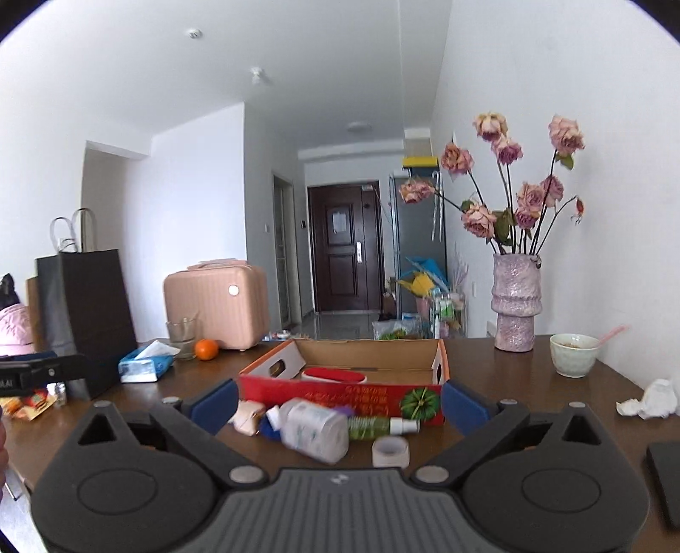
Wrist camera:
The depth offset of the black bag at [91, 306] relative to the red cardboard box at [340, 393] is one hundred eight millimetres.
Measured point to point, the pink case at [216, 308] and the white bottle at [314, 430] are five hundred ninety-three millimetres apart.
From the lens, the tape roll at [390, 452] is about three hundred forty-nine millimetres away.
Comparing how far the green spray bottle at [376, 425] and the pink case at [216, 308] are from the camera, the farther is the pink case.
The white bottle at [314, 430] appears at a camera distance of three hundred sixty-three millimetres.
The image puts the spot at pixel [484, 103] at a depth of one thousand two hundred fifty-five millimetres.
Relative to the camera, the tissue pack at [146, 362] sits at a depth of six hundred thirty-one millimetres.
